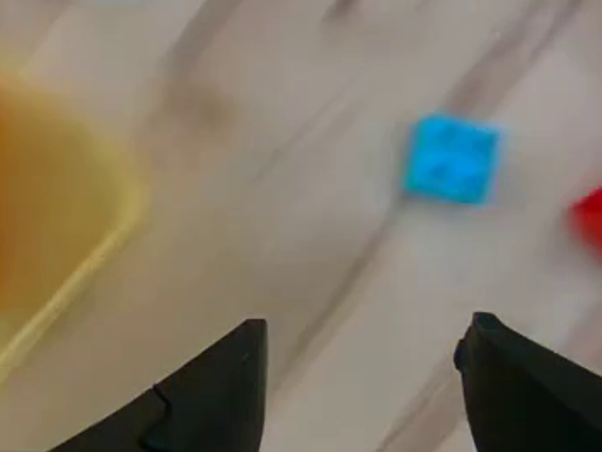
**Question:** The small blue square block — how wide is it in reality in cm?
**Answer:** 3.6 centimetres

